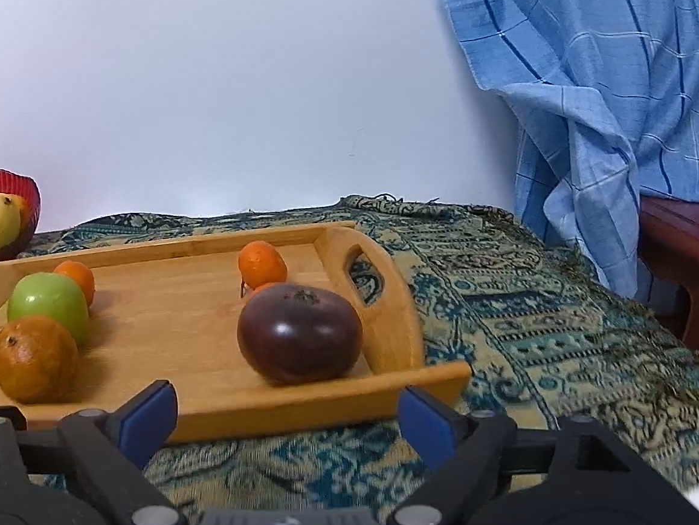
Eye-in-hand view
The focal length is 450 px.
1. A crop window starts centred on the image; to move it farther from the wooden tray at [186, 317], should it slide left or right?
Right
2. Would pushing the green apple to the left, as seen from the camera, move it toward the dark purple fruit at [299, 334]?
No
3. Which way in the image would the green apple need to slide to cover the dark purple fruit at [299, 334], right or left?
Right
